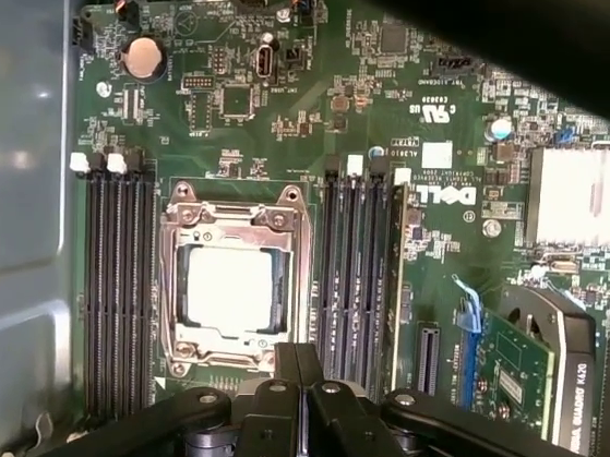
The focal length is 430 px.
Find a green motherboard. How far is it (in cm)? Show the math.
Location: (318, 130)
Opposite edges: (76, 195), (529, 227)
Span in the image = sqrt((529 - 76)^2 + (227 - 195)^2) = 454 px
Physical span: about 22.4 cm
Depth = focal length * physical span / span in the image = 430 * 22.4 / 454 = 21.2 cm
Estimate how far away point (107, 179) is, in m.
0.216
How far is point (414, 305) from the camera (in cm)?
20.4
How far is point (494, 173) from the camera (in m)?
0.195
